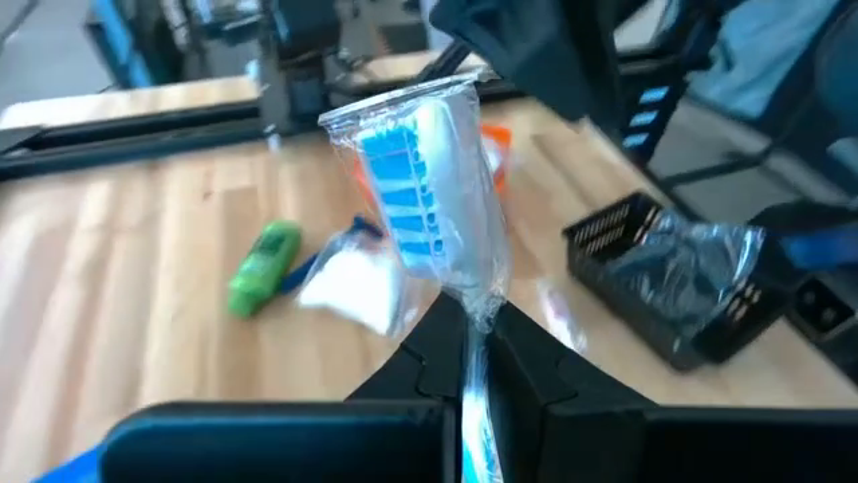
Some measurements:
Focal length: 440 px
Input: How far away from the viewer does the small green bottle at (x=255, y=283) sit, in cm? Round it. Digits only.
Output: 38
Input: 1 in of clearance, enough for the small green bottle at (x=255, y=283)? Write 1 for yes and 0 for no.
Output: 0
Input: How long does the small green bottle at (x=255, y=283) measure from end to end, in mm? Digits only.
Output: 99
